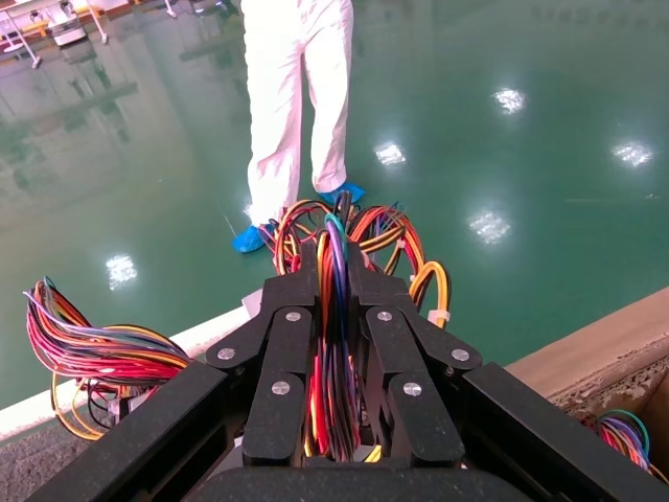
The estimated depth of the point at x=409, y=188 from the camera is two hundred six centimetres.
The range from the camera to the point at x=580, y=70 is two hundred fifty-three centimetres.
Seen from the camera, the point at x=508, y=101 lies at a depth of two hundred forty-four centimetres.
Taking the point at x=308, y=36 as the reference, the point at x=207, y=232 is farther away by fifty-six centimetres.
